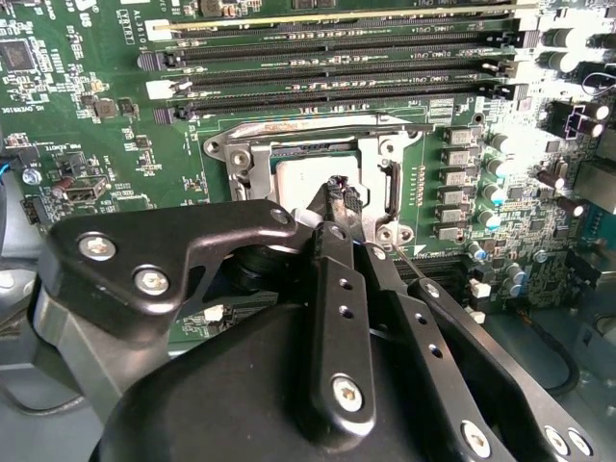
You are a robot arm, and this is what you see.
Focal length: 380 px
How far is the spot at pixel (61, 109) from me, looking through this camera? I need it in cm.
~16.6 cm

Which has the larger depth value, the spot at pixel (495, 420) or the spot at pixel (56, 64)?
the spot at pixel (56, 64)

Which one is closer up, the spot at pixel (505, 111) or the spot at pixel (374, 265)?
the spot at pixel (374, 265)

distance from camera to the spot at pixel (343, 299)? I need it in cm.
~8.8 cm

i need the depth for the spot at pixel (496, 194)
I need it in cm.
~19.1 cm

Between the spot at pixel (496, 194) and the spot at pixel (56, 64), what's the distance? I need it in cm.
~21.0 cm

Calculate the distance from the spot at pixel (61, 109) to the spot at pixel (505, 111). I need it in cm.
~20.3 cm

